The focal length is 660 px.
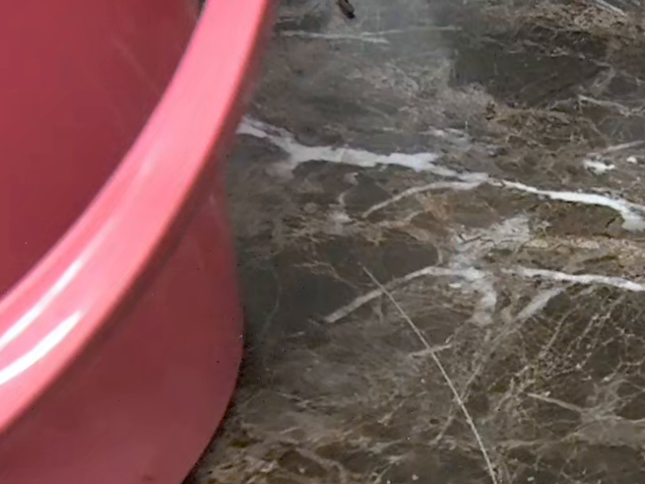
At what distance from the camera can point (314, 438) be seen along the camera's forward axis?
0.626 feet

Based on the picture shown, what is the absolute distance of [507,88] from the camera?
1.009 ft

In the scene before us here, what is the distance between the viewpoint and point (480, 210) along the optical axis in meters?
0.25

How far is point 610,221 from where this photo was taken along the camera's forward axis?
24.4cm

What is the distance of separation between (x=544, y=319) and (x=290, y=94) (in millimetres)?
147

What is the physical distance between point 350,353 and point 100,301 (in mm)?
125

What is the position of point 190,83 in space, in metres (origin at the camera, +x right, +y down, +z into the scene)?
(-0.014, -0.017, 0.096)

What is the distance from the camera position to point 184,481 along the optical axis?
0.19m

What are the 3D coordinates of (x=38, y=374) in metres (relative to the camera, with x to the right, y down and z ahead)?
(-0.032, 0.016, 0.093)

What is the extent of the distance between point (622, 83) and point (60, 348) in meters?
0.29

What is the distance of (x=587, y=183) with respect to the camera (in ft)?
0.85

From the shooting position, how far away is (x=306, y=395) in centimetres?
20.1

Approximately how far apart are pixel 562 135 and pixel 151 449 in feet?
0.67

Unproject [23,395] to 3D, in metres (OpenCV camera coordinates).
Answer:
(-0.034, 0.018, 0.093)

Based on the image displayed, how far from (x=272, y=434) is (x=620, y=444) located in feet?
0.33

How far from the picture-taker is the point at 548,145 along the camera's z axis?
0.911ft

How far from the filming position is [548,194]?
256 mm
